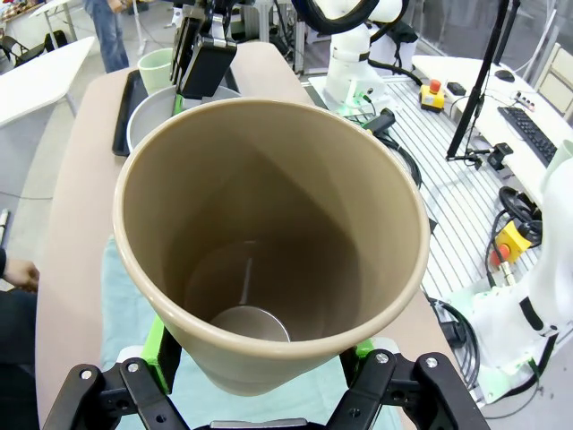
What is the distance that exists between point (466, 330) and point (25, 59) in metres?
4.11

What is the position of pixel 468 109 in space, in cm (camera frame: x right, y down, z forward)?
(41.5, -24.7, 60.3)

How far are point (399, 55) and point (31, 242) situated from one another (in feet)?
9.15

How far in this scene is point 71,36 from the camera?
2.75 meters

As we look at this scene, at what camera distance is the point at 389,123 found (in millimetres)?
855

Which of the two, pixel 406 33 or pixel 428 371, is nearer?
pixel 428 371

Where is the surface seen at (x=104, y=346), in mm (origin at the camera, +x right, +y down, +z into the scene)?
(-232, 164, 364)

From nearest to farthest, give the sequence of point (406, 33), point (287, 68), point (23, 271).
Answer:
point (23, 271) → point (287, 68) → point (406, 33)

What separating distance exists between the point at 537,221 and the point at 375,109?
568 millimetres

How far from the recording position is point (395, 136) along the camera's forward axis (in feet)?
2.87

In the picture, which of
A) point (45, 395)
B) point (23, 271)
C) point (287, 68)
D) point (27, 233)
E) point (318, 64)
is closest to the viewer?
point (45, 395)

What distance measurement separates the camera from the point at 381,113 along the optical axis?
87.2 centimetres

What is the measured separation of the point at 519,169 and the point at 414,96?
457mm

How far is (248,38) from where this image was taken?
2491mm

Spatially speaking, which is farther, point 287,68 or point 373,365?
point 287,68

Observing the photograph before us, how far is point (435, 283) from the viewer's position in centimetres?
60.0

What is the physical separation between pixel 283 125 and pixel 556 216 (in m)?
0.39

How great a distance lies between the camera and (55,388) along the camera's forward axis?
0.34 m

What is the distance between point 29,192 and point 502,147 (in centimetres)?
257.1

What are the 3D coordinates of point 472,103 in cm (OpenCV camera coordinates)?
(41.7, -25.7, 58.7)

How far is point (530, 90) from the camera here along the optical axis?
102.5 cm

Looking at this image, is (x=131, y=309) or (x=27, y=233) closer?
(x=131, y=309)

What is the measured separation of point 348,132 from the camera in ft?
0.36
